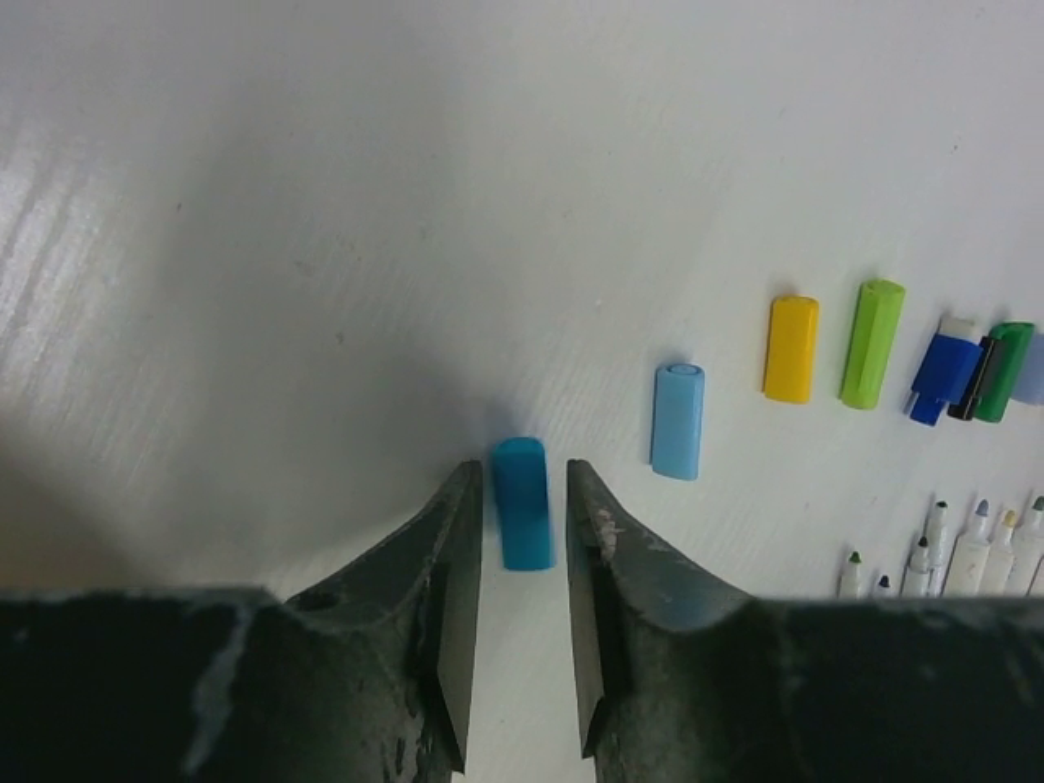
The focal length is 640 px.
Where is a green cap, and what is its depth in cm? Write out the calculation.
Location: (878, 309)
Opposite edges: (854, 406), (885, 281)
Apparent span = √((885 − 854)² + (406 − 281)²) = 129 px
Real span ≈ 4.1 cm
Depth = focal length × real span ÷ apparent span = 640 × 4.1 ÷ 129 = 20.3 cm
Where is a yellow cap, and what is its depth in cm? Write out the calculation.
Location: (795, 314)
Opposite edges: (785, 400), (797, 298)
Apparent span = √((797 − 785)² + (400 − 298)²) = 103 px
Real span ≈ 3.0 cm
Depth = focal length × real span ÷ apparent span = 640 × 3.0 ÷ 103 = 18.6 cm
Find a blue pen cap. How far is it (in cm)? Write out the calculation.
Location: (679, 382)
Opposite edges: (674, 477), (681, 363)
Apparent span = √((681 − 674)² + (477 − 363)²) = 114 px
Real span ≈ 3.2 cm
Depth = focal length × real span ÷ apparent span = 640 × 3.2 ÷ 114 = 18.0 cm
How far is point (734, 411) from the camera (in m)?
0.190
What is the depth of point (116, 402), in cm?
10.9
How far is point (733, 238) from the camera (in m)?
0.169
